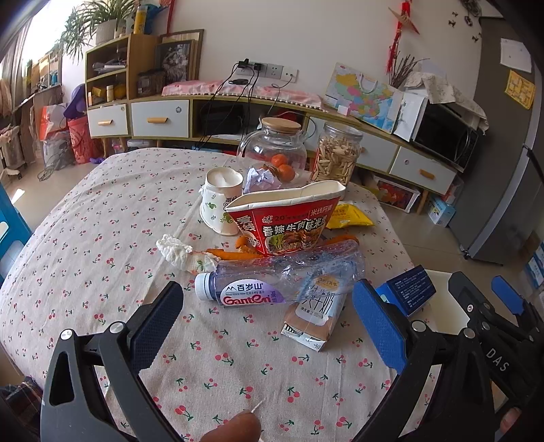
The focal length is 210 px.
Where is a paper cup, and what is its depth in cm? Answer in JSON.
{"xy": [221, 201], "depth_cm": 27.8}
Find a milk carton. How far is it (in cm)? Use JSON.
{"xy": [315, 315], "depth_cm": 19.7}
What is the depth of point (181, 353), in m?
0.172
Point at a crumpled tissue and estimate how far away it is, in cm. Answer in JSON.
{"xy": [177, 252], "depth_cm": 23.2}
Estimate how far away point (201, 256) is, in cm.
24.0
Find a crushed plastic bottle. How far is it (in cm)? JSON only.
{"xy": [279, 281], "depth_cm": 18.8}
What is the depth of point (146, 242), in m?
0.269
